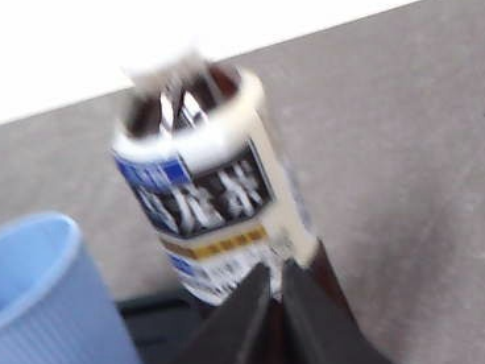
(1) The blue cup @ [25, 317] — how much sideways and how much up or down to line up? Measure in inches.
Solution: left by 4.3 and down by 3.7
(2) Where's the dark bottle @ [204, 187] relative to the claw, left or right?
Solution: left
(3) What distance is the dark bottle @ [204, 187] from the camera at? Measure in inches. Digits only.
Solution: 8.2
